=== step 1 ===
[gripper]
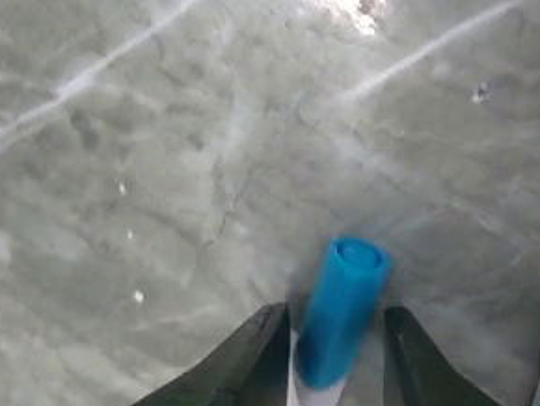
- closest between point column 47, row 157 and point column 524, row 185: point column 524, row 185
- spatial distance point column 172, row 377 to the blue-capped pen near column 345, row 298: 2 inches
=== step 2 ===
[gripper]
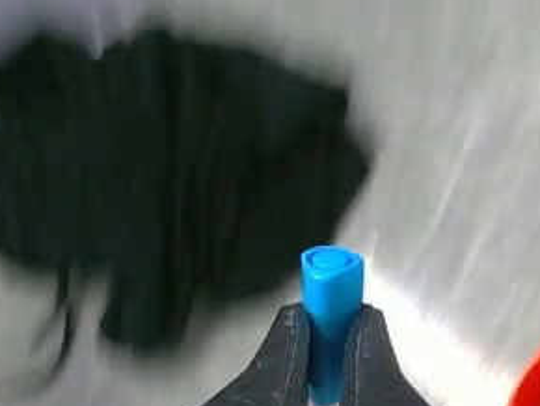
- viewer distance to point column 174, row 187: 19 inches
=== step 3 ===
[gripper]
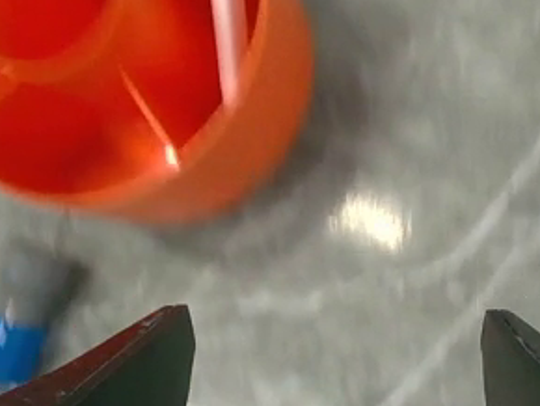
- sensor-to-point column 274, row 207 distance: 14 inches
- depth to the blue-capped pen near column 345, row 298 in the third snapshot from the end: 5 inches
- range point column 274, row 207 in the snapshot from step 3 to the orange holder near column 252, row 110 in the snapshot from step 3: 3 inches
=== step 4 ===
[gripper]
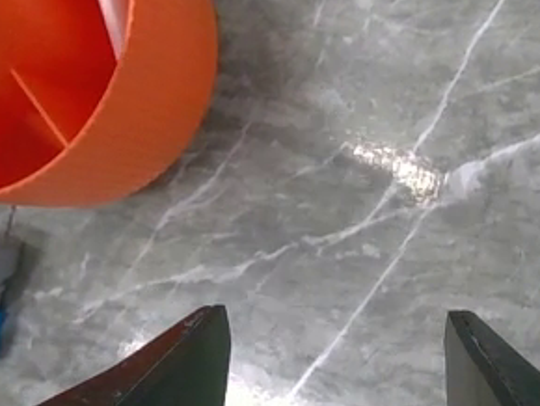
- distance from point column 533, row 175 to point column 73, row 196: 8 inches
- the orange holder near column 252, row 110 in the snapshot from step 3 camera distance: 11 inches
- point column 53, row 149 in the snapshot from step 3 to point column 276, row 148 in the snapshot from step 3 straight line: 4 inches
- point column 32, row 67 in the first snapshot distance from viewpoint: 6 inches
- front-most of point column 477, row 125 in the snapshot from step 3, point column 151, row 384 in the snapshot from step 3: point column 151, row 384 in the snapshot from step 3
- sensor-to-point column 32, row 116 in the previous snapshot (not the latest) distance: 13 inches
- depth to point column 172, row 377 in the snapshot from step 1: 7 inches
